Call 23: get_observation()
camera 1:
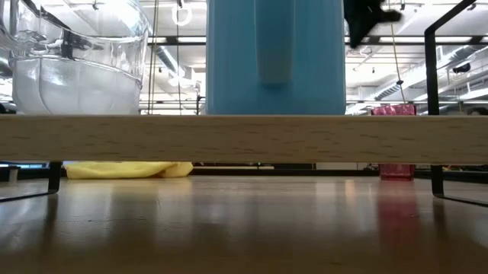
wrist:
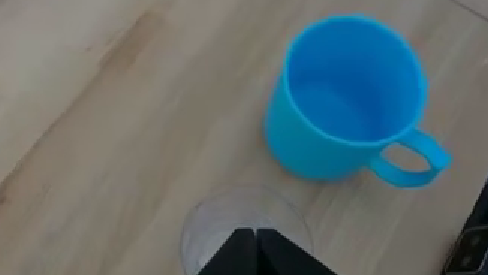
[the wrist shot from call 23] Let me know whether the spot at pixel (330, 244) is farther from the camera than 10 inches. yes
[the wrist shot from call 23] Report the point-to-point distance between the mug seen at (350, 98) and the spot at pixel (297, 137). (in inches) 3.0 inches
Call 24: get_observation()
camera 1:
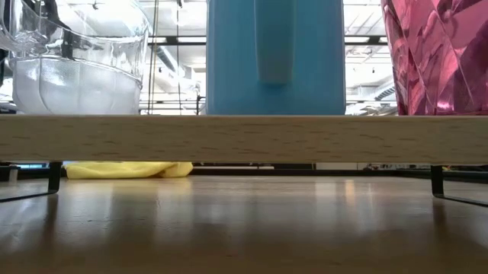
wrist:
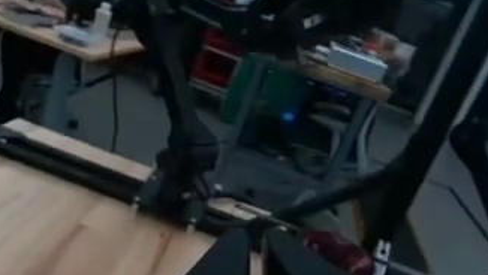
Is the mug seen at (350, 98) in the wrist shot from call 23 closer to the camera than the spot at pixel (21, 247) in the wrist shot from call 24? yes
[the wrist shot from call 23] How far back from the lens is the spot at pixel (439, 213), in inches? 16.7 inches
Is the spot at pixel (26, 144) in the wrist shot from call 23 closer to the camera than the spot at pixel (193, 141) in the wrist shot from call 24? yes
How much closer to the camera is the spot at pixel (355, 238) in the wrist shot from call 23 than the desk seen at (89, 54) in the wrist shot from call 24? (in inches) 73.6 inches
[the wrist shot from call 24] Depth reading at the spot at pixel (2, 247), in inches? 26.1 inches
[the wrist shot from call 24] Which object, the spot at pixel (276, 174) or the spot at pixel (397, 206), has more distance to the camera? the spot at pixel (276, 174)
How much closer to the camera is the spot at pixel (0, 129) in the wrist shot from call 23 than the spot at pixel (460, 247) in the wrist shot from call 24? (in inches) 129.5 inches
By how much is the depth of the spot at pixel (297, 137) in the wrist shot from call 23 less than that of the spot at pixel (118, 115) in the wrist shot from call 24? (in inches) 129.6 inches
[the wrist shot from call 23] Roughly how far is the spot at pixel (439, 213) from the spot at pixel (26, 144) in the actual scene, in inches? 14.0 inches
